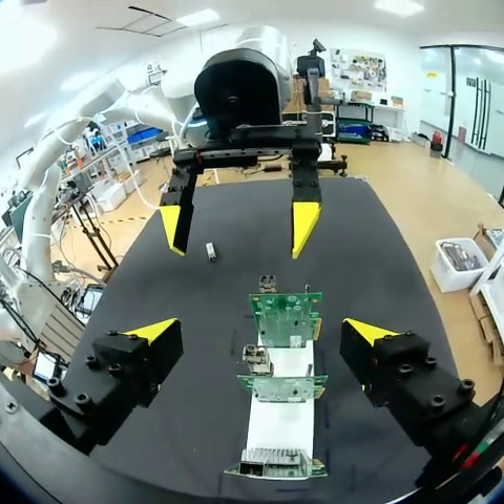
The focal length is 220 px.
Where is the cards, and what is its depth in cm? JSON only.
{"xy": [286, 316], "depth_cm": 21.4}
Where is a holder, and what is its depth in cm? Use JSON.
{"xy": [281, 425], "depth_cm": 19.8}
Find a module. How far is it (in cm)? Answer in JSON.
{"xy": [211, 251], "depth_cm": 46.2}
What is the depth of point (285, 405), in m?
0.215
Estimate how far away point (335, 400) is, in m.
0.225
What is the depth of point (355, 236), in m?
0.456
